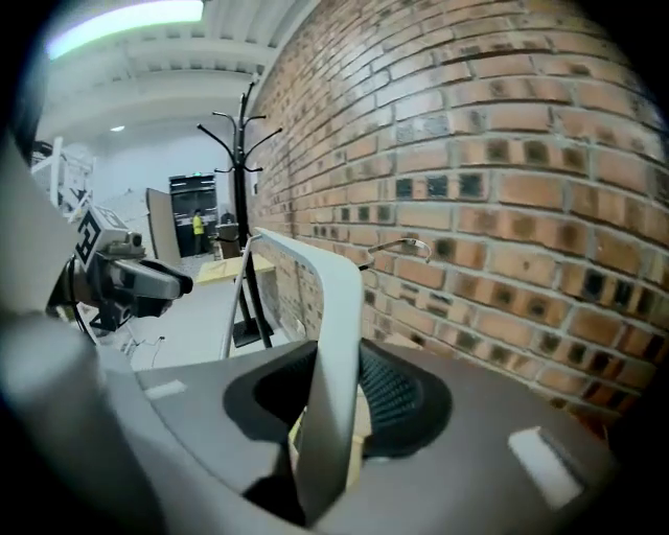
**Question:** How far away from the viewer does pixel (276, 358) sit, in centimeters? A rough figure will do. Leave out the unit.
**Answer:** 8

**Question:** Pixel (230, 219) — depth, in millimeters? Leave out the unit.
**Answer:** 3548

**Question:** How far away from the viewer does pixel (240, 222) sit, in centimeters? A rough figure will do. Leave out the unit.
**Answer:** 62

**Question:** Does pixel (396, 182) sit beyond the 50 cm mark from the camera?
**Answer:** No

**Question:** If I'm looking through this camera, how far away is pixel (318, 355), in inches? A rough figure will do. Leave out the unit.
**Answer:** 4

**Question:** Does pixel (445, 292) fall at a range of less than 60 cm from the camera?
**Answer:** Yes

